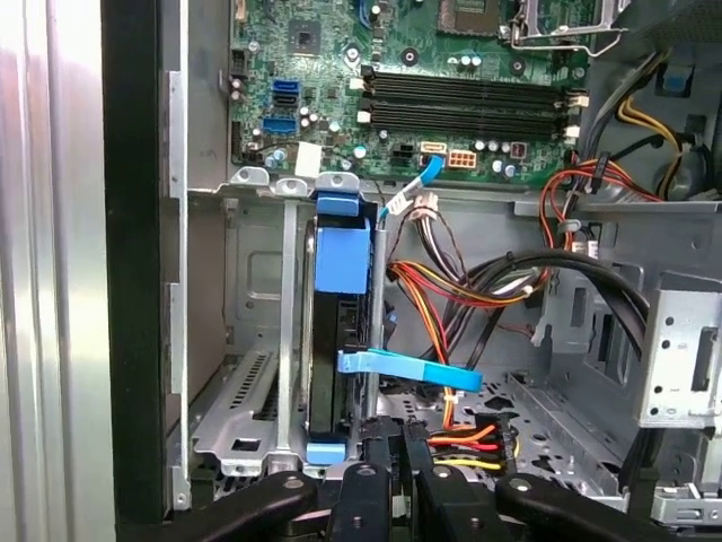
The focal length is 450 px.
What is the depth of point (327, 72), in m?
0.303
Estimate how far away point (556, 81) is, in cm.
31.0
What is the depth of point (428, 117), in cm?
30.5
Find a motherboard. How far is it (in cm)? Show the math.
Position in the image: (385, 85)
Opposite edges: (229, 83), (584, 95)
Size in pixels = √((584 - 229)² + (95 - 83)²) = 355 px
Real size ≈ 23.6 cm
Distance from the camera = focal length · real size / size in pixels = 450 · 23.6 / 355 = 29.9 cm
